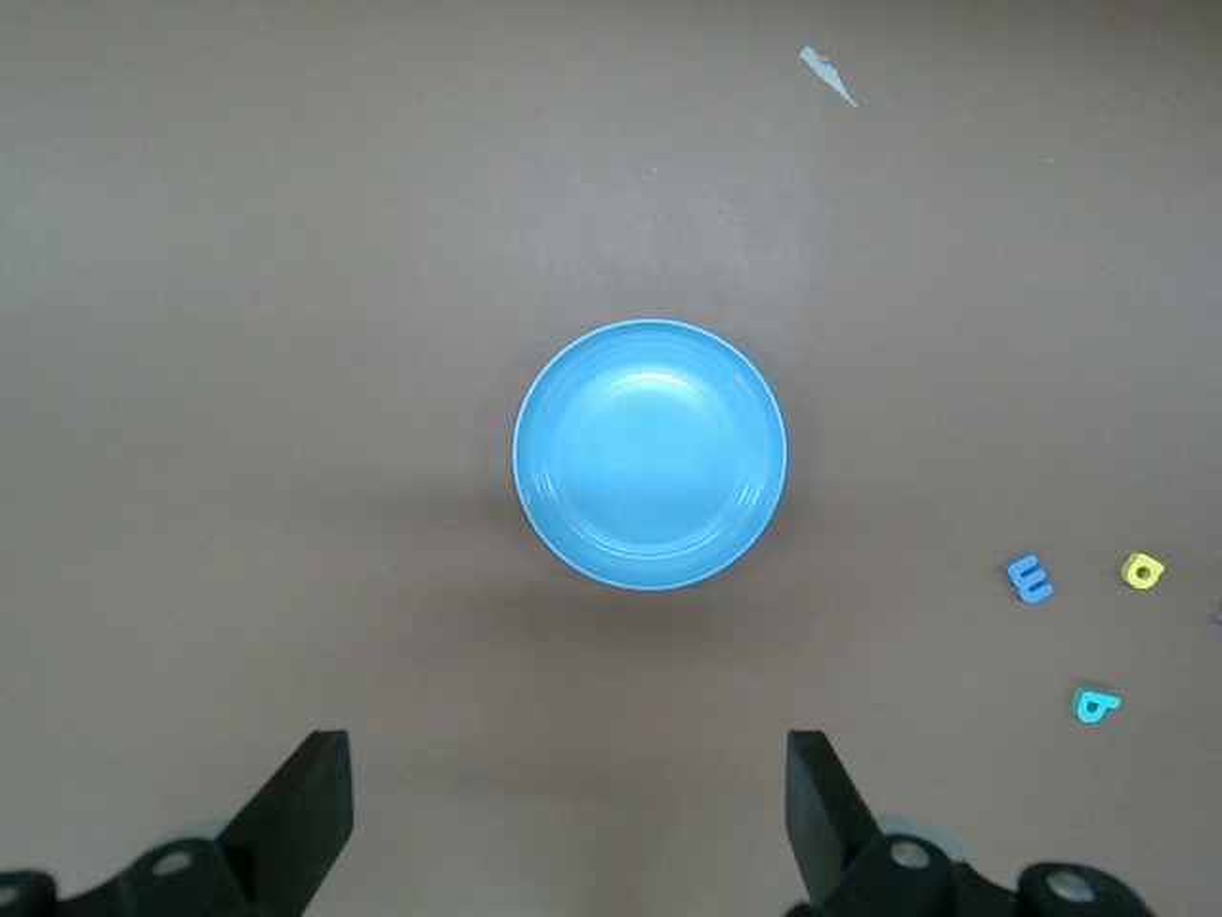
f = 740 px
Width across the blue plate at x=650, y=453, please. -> Around 198 mm
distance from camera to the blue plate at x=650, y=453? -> Around 552 mm
